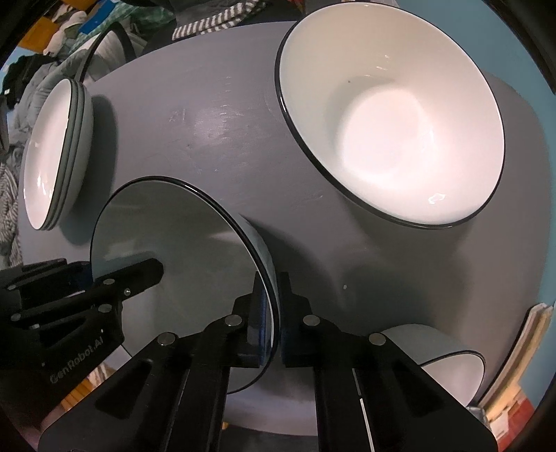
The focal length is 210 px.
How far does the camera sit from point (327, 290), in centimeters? 12.0 centimeters
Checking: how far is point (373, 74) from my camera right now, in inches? 3.4 inches
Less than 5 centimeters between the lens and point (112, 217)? nope
